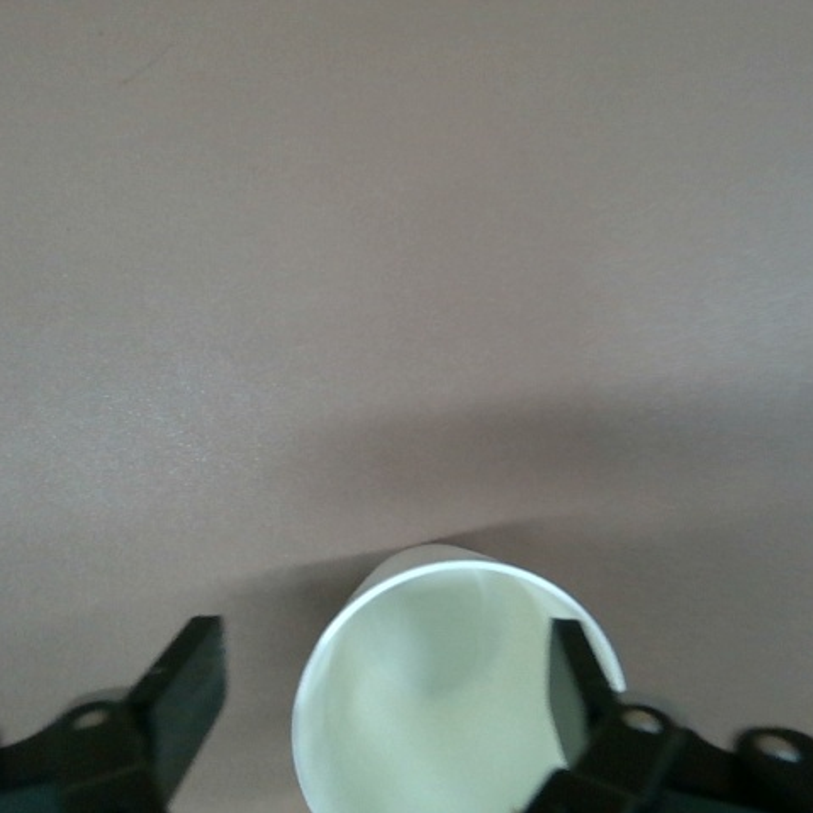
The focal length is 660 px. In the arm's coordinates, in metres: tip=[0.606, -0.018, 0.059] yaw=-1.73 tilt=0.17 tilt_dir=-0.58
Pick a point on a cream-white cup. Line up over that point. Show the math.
Cream-white cup: pixel (423, 717)
Going straight down, the gripper lands at: (384, 607)
Offset right in the picture ≈ 0.013 m
Offset up in the picture ≈ -0.034 m
Picture right, in the arm's axes = (cos(yaw), sin(yaw)) = (cos(-1.73), sin(-1.73)) = (-0.159, -0.987)
Picture up, in the arm's axes = (-sin(yaw), cos(yaw)) = (0.987, -0.159)
Move = offset right × picture right + offset up × picture up = 0.013 × (-0.159, -0.987) + (-0.034) × (0.987, -0.159) = (-0.036, -0.007) m
Goal = tip + move = (0.606, -0.018) + (-0.036, -0.007) = (0.570, -0.025) m
Distance to move = √((-0.036)² + (-0.007)²) = 0.037 m
Lined up to begin with (within 0.02 m)? 0.037 ≥ 0.02, so no
